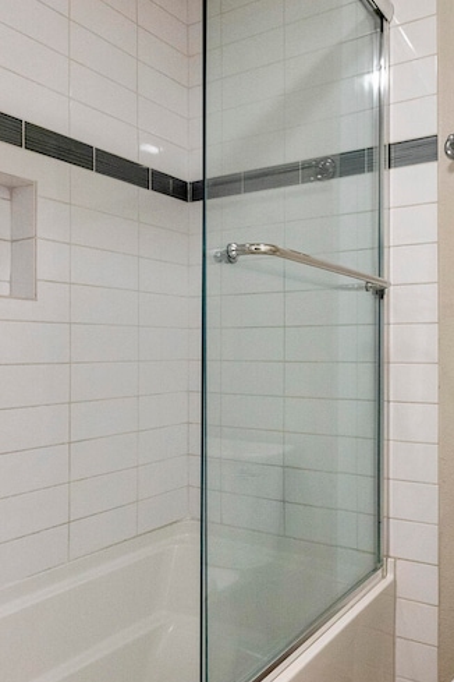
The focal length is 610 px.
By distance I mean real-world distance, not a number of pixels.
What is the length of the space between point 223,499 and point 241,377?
0.24 meters

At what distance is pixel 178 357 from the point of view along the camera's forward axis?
2342 millimetres

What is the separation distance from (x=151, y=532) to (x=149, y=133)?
55.4 inches

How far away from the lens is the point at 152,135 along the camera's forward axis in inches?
87.2

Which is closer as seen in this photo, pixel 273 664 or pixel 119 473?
pixel 273 664

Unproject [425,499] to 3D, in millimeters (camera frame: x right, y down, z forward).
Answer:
(590, 470, 1736)

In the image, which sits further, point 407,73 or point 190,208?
point 190,208

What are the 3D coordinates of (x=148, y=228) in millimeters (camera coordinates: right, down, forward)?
(-270, -400, 2197)

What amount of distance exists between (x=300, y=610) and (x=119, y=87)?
5.59ft

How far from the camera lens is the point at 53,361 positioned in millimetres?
1851

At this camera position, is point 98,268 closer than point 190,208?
Yes

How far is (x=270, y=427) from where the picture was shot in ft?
4.25

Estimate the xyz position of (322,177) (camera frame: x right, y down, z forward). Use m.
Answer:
(0.24, -0.41, 1.50)

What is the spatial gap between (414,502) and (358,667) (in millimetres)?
477

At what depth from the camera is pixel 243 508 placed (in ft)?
3.99

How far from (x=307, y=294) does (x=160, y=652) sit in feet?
3.91

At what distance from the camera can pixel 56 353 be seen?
6.10 ft

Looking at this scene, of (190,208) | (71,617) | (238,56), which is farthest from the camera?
(190,208)

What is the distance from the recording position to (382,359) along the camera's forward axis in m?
1.81

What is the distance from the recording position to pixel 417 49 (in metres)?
1.77

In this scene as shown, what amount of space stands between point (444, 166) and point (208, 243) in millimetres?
957

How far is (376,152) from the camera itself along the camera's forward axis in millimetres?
1788

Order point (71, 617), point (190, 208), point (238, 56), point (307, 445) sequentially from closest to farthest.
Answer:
point (238, 56) → point (307, 445) → point (71, 617) → point (190, 208)
